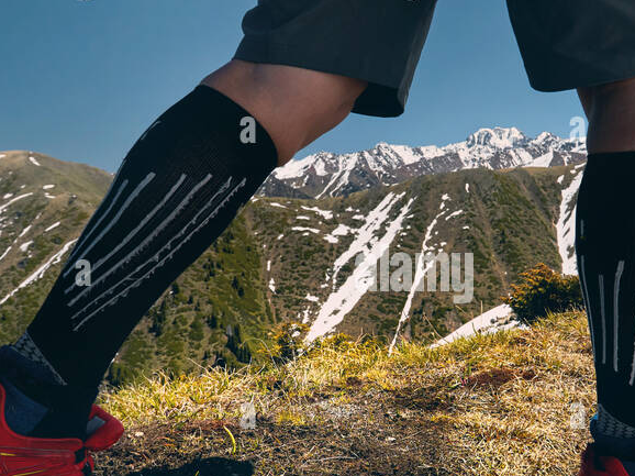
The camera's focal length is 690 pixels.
<question>Depth of the black compression sock at pixel column 136, row 251 from the viewer, in centimeters? Round it.</question>
<answer>I'd say 61 centimeters.</answer>
<question>the depth at the surface at column 628, row 251, in centimeters? Round it.</question>
<answer>Depth: 66 centimeters.</answer>
<question>How far from the camera would you say the surface at column 49, row 432 is, in centimeters? Round it.</question>
<answer>About 65 centimeters from the camera.</answer>
